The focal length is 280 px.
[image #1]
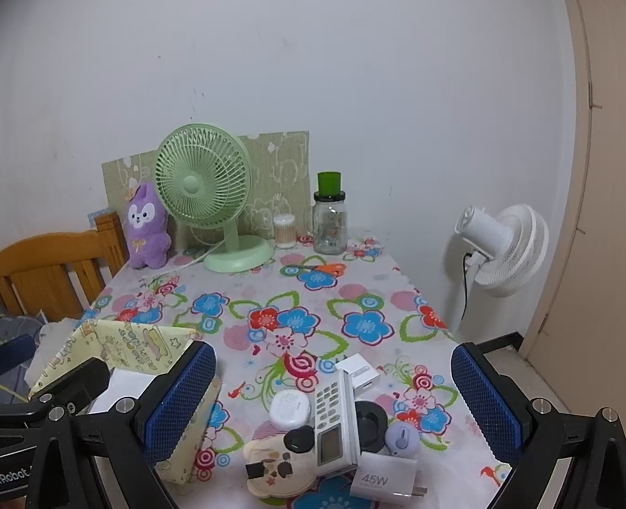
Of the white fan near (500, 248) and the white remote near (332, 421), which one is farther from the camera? the white fan
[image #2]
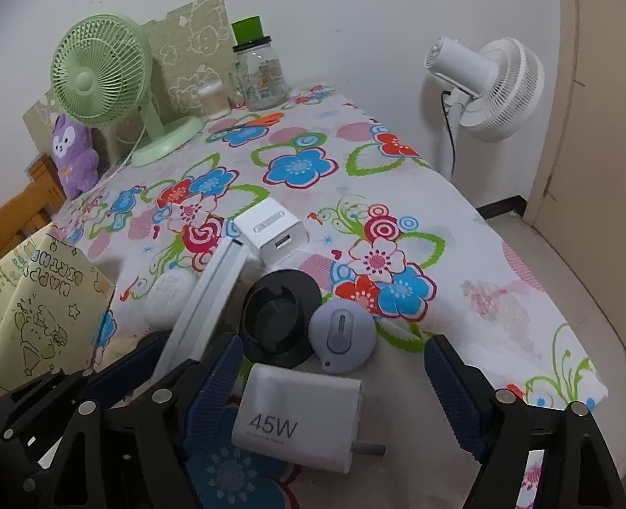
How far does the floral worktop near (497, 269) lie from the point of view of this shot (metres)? 0.166 m
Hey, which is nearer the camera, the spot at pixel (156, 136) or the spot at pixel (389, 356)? the spot at pixel (389, 356)
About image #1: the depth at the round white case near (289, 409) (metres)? 0.279 m
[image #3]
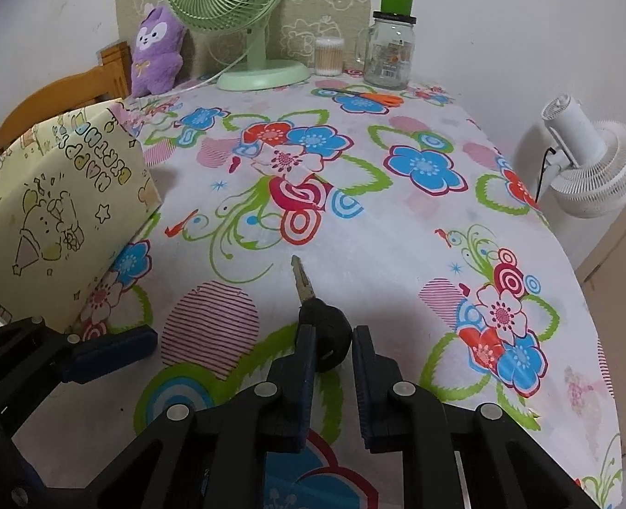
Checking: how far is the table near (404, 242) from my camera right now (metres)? 0.182 m
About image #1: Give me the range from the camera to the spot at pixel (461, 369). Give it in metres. 0.093 m
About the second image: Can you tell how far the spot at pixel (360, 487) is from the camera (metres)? 0.103 m
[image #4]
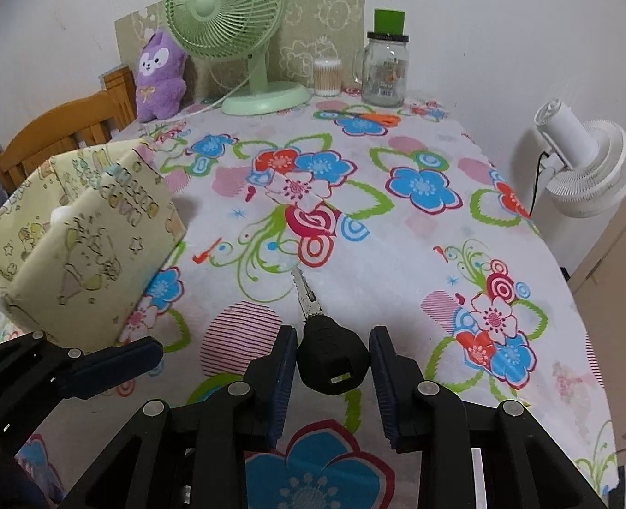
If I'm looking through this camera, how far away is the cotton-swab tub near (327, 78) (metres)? 0.474 m
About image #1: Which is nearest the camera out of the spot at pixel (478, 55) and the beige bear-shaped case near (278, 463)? the beige bear-shaped case near (278, 463)
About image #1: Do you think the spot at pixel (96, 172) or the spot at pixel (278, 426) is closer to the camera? the spot at pixel (278, 426)
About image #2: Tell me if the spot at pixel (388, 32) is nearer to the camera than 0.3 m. no
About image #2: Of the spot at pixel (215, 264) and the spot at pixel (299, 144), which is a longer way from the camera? the spot at pixel (299, 144)
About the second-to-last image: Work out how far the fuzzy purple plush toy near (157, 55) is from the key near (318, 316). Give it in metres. 0.601 m
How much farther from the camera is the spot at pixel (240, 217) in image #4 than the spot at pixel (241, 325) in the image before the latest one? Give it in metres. 0.107 m
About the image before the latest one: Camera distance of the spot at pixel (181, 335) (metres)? 0.140 m
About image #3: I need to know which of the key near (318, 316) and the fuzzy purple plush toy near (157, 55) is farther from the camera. the fuzzy purple plush toy
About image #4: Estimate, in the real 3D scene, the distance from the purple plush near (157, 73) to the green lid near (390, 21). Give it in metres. 0.457 m
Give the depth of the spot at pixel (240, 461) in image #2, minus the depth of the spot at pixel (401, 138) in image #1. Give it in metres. -0.580 m
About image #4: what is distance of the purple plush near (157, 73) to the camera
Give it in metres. 0.437 m
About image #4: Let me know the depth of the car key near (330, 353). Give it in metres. 0.112 m
